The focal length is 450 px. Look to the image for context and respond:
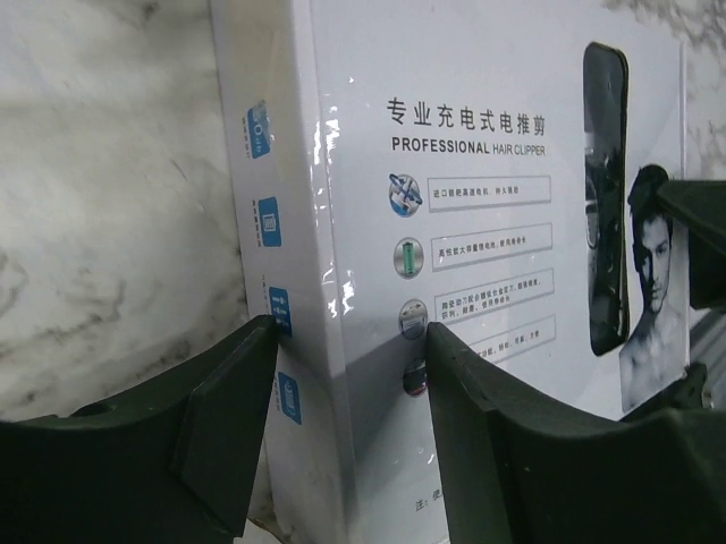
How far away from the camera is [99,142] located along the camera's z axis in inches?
5.58

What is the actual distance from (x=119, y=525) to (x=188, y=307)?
0.105 meters

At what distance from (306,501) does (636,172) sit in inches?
9.18

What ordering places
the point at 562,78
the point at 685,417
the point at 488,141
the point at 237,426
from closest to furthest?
the point at 685,417, the point at 237,426, the point at 488,141, the point at 562,78

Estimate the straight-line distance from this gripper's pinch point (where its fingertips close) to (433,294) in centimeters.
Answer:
3.2

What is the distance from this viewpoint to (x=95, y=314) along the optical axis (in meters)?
0.143

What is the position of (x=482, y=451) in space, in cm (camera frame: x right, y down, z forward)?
(2.0, 3.0, 7.5)

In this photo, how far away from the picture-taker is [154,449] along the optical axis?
67 millimetres

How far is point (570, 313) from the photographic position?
0.204 metres

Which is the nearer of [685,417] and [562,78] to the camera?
[685,417]

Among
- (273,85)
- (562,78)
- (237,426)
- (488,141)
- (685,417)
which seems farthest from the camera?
(562,78)

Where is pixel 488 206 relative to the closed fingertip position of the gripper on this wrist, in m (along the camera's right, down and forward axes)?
(0.052, -0.045, 0.017)

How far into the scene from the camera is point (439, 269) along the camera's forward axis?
0.153 metres

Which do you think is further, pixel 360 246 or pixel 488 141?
pixel 488 141

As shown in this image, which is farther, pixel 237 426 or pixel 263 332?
pixel 263 332

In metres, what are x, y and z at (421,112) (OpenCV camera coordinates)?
(0.018, -0.054, 0.145)

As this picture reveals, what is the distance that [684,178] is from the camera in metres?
0.276

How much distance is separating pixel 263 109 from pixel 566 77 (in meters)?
0.139

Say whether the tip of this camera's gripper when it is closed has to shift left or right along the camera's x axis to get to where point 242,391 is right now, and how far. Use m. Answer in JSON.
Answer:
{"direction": "left", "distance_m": 0.025}

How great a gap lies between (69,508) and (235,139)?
0.130 m

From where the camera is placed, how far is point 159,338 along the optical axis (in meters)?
0.155

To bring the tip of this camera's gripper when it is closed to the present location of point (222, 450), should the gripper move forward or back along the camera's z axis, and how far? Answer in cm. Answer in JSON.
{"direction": "back", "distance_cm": 5.1}

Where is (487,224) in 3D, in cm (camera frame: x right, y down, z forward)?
(4.5, -2.0, 16.7)

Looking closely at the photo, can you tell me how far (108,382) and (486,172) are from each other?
151mm

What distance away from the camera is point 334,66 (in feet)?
0.410

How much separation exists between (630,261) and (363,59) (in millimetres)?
189

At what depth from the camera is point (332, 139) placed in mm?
125
